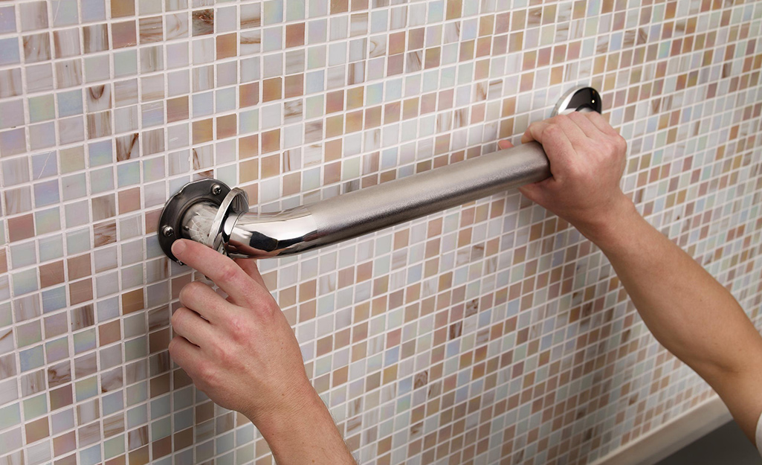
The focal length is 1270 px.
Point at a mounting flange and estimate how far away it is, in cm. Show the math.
Location: (183, 206)
Endpoints: (158, 244), (215, 180)
Span in the image = √((215 - 158)² + (244 - 180)²) = 86 px
True span ≈ 7.3 cm
Distance from the camera = focal length · true span / span in the image = 1270 · 7.3 / 86 = 107.8 cm
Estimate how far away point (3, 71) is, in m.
0.95
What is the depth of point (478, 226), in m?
1.34
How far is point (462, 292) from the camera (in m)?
1.37
